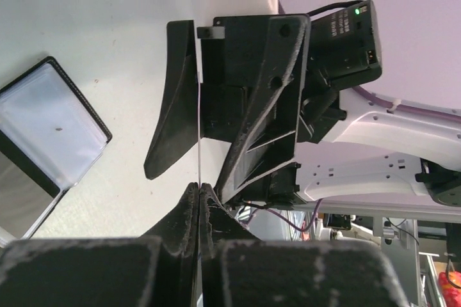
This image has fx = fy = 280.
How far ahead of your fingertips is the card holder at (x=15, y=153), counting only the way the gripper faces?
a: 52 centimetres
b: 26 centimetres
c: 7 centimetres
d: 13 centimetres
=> c: 7 centimetres
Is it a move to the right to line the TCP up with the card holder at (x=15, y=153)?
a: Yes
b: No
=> b: No
